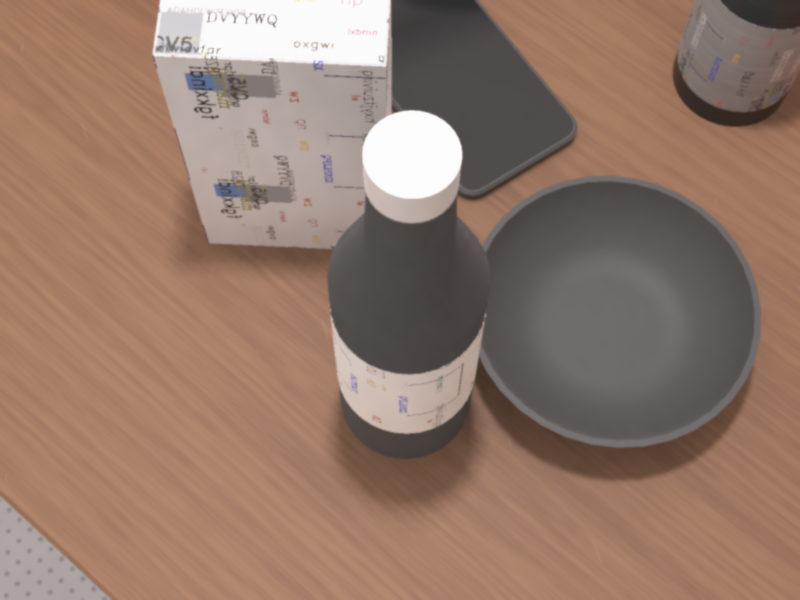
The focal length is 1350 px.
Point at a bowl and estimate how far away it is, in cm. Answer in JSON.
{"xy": [617, 311], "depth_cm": 63.6}
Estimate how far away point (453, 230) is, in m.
0.446
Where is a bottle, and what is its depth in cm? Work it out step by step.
Position in the image: (408, 293)
Endpoints: (328, 285), (489, 285)
Size in pixels = 489 − 328 = 161 px
Real size ≈ 5.8 cm
Depth = focal length × real size ÷ size in pixels = 1350 × 5.8 ÷ 161 = 48.6 cm
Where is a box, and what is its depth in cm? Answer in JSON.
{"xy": [275, 111], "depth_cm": 53.3}
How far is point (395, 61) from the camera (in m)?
0.683
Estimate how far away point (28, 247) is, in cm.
65.1
